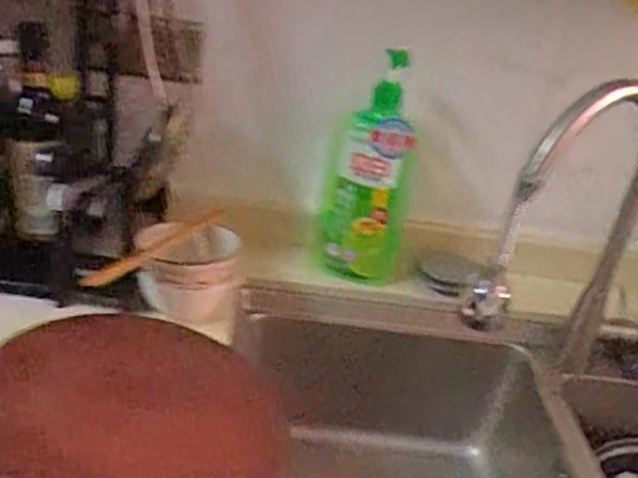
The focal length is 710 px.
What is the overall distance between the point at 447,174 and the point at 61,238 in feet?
1.549

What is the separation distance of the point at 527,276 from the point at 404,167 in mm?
223

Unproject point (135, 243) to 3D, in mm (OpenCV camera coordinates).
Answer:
(-195, 5, 744)

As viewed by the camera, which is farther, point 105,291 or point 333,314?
point 333,314

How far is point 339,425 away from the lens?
0.964 metres

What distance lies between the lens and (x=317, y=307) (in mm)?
893

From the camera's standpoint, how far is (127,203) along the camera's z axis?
78.0cm

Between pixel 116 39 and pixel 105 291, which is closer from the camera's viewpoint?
pixel 105 291

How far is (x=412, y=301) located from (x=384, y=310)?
37 millimetres

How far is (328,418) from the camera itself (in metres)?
0.961

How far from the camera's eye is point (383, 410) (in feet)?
3.110

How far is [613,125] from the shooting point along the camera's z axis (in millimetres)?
893

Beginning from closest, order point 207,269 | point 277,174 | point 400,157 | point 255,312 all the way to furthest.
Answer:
point 207,269
point 400,157
point 255,312
point 277,174

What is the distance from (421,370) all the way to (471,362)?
0.211 ft

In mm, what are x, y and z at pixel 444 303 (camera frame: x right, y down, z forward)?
(156, 80, 886)

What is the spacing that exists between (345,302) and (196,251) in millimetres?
228

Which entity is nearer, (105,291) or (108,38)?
(105,291)

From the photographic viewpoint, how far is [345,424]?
0.959 m

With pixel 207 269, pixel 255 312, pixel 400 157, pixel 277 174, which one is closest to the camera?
pixel 207 269

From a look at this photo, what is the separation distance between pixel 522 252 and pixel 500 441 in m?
0.251

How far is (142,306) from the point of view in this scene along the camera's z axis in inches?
28.88

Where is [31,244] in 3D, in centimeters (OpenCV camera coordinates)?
(-30.4, 0.5, 73.6)

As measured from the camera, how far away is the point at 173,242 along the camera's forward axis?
2.483 feet
